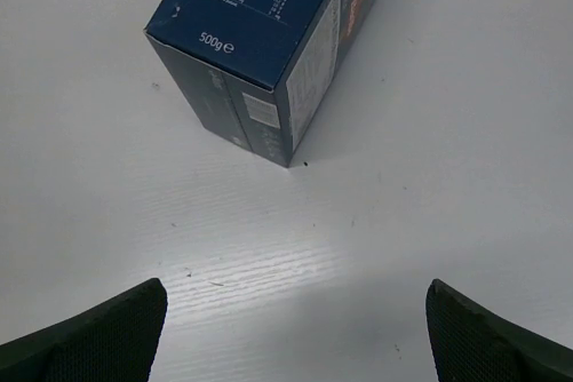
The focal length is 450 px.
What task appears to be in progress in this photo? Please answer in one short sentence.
The gripper appears to be approaching a dark blue box on a white surface, possibly to pick it up.
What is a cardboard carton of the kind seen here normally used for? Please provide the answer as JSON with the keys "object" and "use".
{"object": "cardboard carton", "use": "packaging and storing a product"}
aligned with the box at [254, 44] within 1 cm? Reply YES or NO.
NO
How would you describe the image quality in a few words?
Slightly soft, with muted colours.
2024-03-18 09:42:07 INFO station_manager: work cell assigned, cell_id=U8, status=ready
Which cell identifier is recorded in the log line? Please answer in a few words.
Cell U8.
